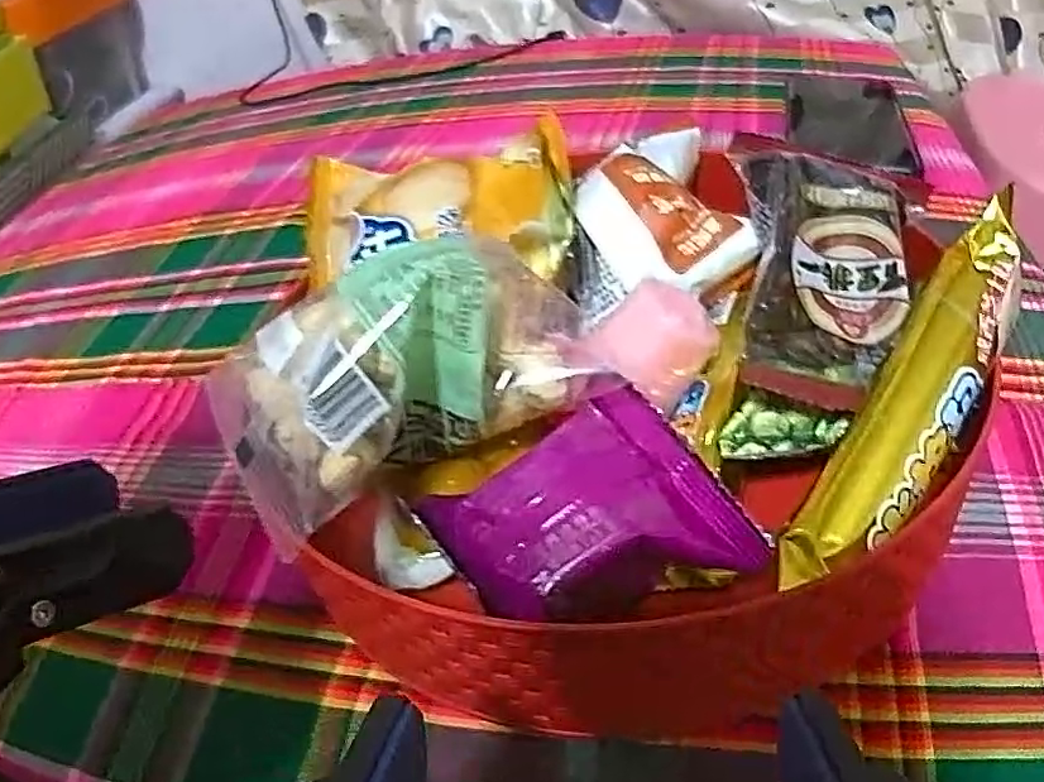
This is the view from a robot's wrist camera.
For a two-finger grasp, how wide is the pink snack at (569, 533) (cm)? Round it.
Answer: 4 centimeters
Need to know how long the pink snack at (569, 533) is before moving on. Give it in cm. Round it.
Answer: 6 centimeters
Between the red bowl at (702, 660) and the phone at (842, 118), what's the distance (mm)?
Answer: 389 millimeters
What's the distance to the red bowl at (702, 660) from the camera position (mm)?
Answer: 149 millimeters
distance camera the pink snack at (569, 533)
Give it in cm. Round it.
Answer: 17 centimeters
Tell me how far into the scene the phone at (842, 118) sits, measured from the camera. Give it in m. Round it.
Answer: 0.41 meters
